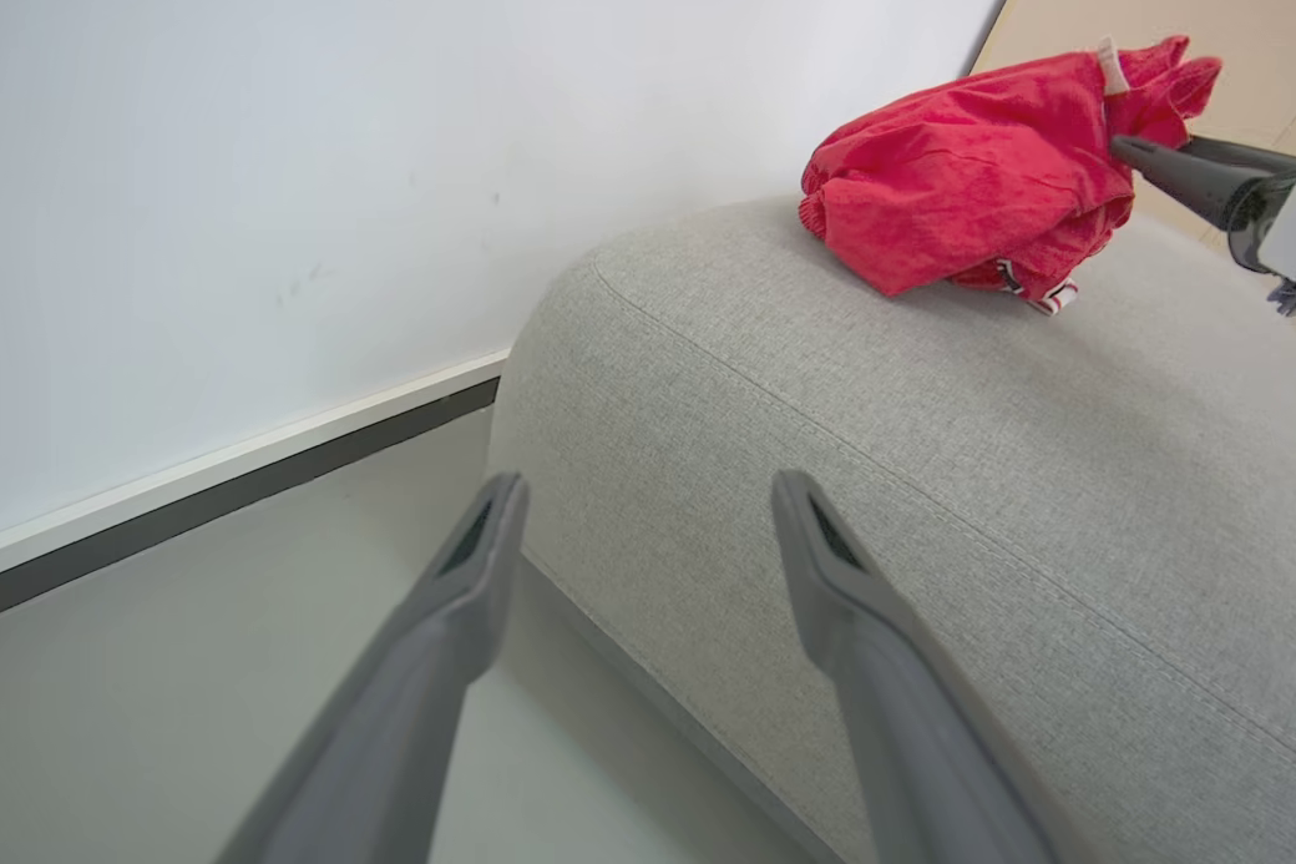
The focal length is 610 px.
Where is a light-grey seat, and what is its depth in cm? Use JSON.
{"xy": [1084, 469], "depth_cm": 29.7}
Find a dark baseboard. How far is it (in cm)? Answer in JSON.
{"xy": [380, 438], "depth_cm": 64.5}
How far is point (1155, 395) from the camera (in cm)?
34.7
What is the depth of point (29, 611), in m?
0.438
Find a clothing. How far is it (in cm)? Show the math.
Pixel: (967, 186)
Edges: (994, 71), (1047, 300)
Span in the image = √((1047 − 994)² + (300 − 71)²) = 235 px
Actual span ≈ 13.9 cm
Distance = focal length × actual span / span in the image = 610 × 13.9 / 235 = 36.1 cm
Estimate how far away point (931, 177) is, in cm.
34.9
